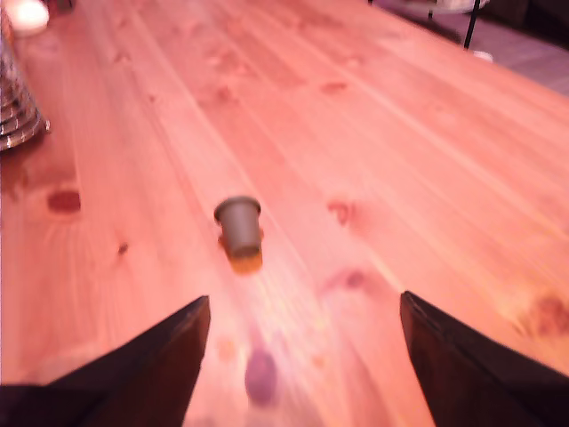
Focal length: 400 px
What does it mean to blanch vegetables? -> Boil them briefly, then cool them in ice water.
depth of the point at [183, 228] -> 0.325 metres
What's the z-distance of the coffee capsule near [237, 229] from the camera? -> 0.288 metres
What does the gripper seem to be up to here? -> It seems to be approaching the small cup-shaped object, perhaps to pick it up.
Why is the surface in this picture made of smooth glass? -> It isn't glass; it's knotty wood.
What is the depth value of the wooden table near [400, 159]? -> 0.377 metres
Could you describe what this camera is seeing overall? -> A small grey-brown, cup-shaped object with a rim sits on a pinkish wooden surface with visible knots and plank lines. Two dark gripper fingers reach in from the bottom corners, and part of a shiny metallic item shows at the left edge.
